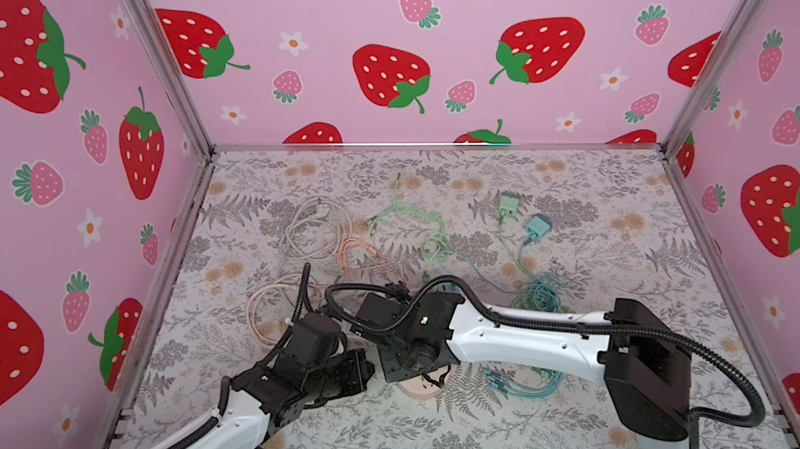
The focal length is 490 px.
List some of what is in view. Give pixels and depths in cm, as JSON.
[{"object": "pink charging cable", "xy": [342, 254], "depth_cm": 101.8}, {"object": "white power strip cord", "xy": [316, 227], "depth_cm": 109.2}]
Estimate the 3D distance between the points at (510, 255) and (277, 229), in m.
0.512
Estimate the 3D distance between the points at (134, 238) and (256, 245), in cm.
23.7
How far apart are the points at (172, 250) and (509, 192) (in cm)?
78.4
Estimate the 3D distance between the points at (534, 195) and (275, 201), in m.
0.608
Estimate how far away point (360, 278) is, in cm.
100.9
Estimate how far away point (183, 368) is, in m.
0.891
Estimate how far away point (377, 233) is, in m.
1.077
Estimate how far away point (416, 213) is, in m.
1.115
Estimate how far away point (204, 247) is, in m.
1.054
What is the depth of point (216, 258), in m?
1.041
